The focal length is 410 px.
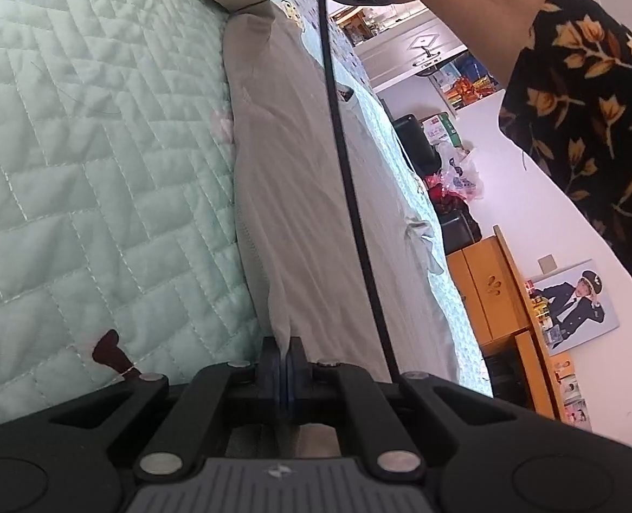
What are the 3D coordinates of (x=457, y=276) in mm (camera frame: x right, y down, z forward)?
(589, 81, 1609)

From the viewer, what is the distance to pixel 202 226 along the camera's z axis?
0.167m

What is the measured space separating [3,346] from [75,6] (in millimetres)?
155

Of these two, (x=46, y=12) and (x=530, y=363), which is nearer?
(x=46, y=12)

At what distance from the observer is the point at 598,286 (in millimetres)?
1706

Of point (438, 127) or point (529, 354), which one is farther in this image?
point (438, 127)

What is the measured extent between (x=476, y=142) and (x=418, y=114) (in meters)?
0.501

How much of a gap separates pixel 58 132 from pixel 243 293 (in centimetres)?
10.1

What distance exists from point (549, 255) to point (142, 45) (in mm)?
2201

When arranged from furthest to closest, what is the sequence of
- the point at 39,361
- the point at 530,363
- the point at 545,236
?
the point at 545,236 → the point at 530,363 → the point at 39,361

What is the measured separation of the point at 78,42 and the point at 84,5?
3.2 centimetres

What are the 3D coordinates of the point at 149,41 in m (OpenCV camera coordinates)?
(-0.087, -0.116, 0.182)

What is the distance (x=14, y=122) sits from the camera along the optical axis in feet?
0.307

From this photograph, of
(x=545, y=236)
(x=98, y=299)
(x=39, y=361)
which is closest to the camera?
(x=39, y=361)

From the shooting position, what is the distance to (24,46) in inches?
4.07

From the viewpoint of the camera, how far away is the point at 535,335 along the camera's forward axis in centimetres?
132.9

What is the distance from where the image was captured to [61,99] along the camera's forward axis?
0.378 feet

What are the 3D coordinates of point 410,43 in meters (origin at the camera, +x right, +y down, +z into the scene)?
(0.754, -1.625, 2.750)

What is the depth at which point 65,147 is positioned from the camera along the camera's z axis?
4.40 inches

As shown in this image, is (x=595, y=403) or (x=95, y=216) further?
(x=595, y=403)

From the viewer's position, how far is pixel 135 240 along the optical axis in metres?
0.128

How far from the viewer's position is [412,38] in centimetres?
278.2
